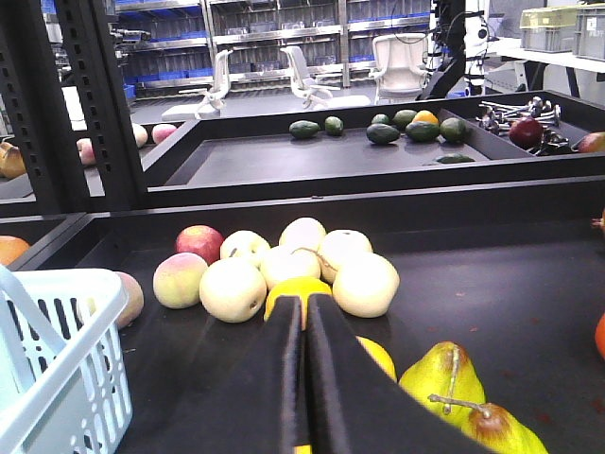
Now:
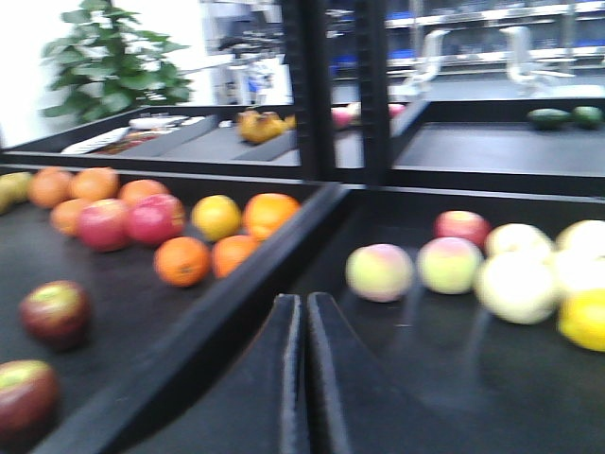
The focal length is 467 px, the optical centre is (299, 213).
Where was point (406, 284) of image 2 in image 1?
[140, 306]
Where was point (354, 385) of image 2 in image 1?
on the gripper
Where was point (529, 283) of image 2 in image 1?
[236, 284]
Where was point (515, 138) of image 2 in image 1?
[276, 149]
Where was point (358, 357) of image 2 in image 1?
on the gripper
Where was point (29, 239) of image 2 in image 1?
out of view
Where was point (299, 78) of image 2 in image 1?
[16, 108]
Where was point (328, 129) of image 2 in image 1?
[65, 158]
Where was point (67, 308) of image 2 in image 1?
out of view
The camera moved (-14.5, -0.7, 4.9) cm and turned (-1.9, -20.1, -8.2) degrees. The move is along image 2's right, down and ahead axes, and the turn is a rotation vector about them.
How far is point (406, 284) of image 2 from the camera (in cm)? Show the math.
Match in image 1: (140, 306)
Lens distortion: small
With the camera's turn undone = (140, 306) rotated by (1.9, 20.1, 8.2) degrees = (300, 274)
Disparity in x = 300 − 406 = -106 px
Pixels from centre = 300 − 299 = 1 px
Depth = (focal length × move right − pixels from centre × move ahead) ÷ disparity = (467 × (-14.5) − 1 × 4.9) ÷ (-106) = (-6771.5 − 4.9) ÷ (-106) = -6776.4 ÷ (-106) = 63.9 cm
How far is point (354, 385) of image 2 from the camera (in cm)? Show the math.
Match in image 1: it moves with the camera, so can't triangulate
Depth ≈ 7.7 cm
